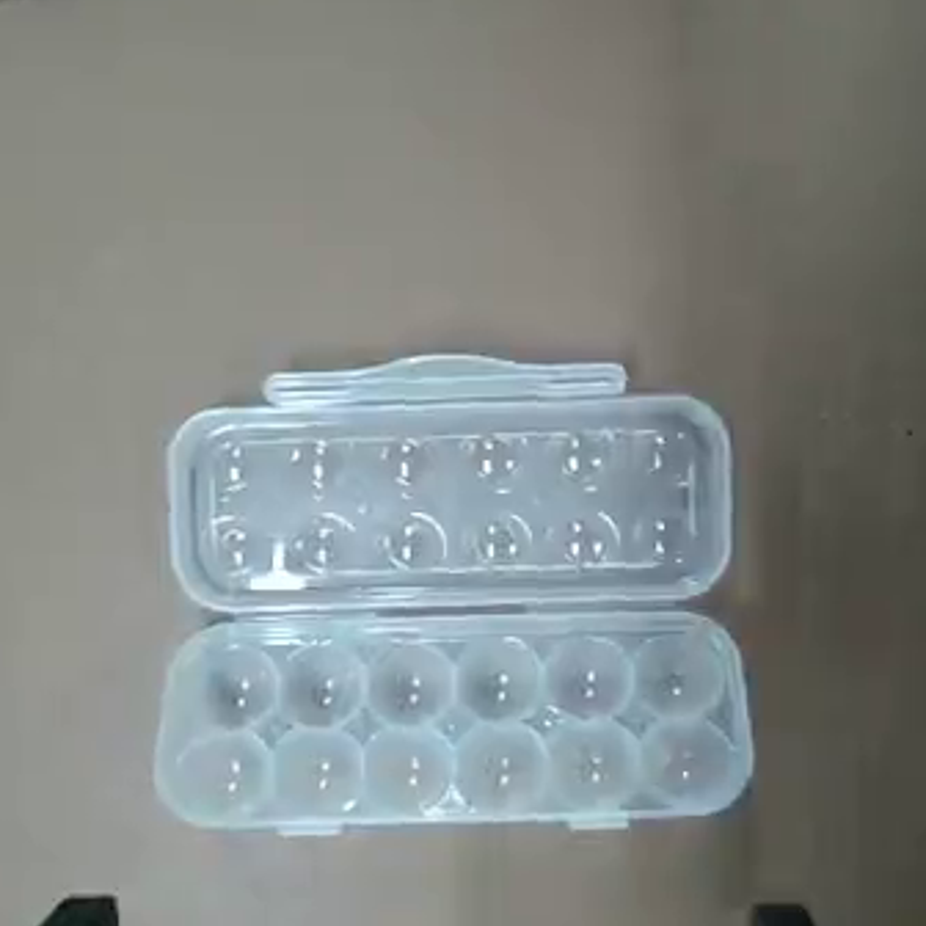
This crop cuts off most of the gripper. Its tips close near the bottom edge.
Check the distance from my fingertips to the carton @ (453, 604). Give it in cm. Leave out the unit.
43.6
